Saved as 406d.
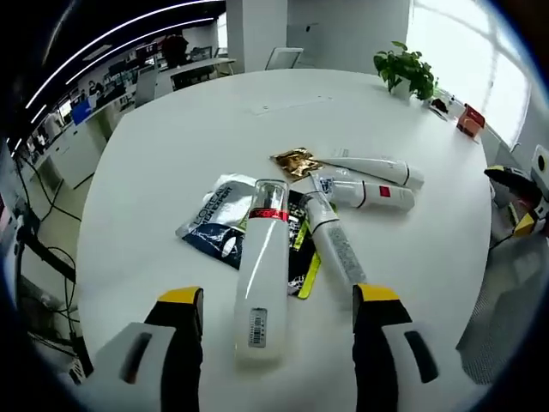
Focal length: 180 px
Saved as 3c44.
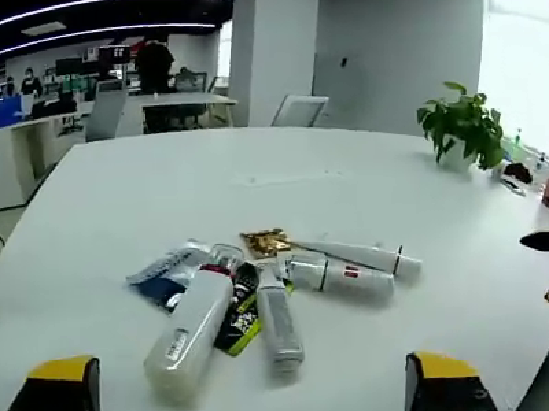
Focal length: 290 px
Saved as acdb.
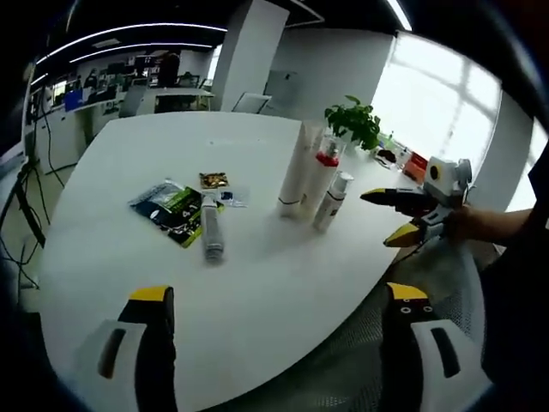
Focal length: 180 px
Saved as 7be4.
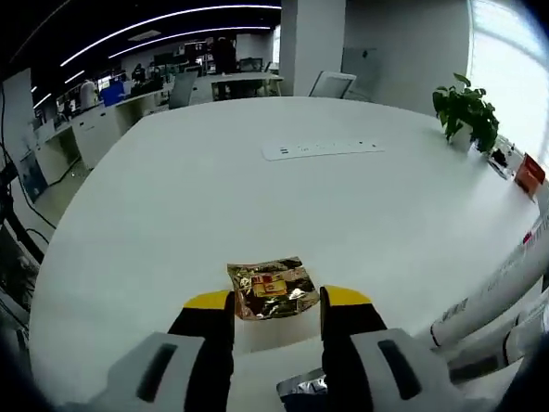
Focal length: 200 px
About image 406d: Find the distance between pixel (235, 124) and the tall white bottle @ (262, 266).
About 32.9 cm.
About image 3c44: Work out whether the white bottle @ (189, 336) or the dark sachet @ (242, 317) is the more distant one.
The dark sachet, by depth.
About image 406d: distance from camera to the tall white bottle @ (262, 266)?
About 13.5 cm.
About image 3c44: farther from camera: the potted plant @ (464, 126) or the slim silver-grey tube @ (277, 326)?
The potted plant.
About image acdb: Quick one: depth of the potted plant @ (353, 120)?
I'd say 89.2 cm.
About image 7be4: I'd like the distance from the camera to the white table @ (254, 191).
Roughly 27.9 cm from the viewpoint.
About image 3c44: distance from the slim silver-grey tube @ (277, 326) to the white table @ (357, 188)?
roughly 47.2 cm
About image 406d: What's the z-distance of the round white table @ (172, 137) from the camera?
The camera is 34.0 cm from the round white table @ (172, 137).
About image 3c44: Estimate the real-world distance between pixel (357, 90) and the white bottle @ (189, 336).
Estimated: 354.2 cm.
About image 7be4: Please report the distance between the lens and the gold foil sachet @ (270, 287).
The camera is 11.9 cm from the gold foil sachet @ (270, 287).
